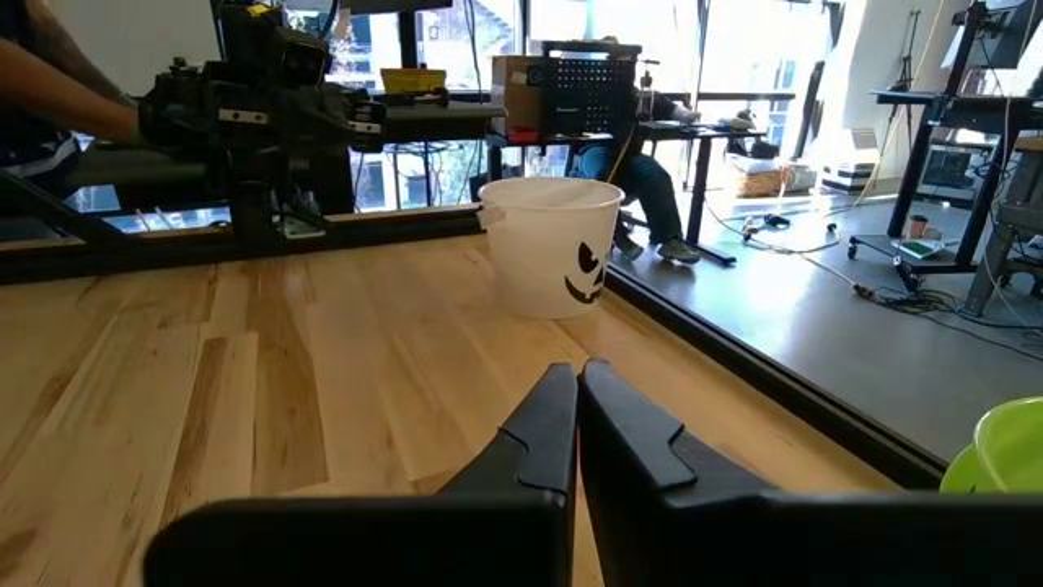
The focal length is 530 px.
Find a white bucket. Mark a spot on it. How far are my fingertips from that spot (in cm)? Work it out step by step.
Where the fingertips would meet: pixel (583, 384), depth ~ 10.9 cm
White bucket: pixel (548, 214), depth ~ 47.7 cm
Ahead = object depth - fingertip depth = 47.7 - 10.9 = 36.8 cm
Right of the fingertips ~ 0.4 cm
Down from the fingertips ~ -9.0 cm
Distance = sqrt(ahead**2 + right**2 + down**2) = sqrt(36.8**2 + 0.4**2 + (-9.0)**2) = 37.9 cm
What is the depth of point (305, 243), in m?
0.697
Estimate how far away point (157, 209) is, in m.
0.889
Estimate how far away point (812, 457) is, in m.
0.345
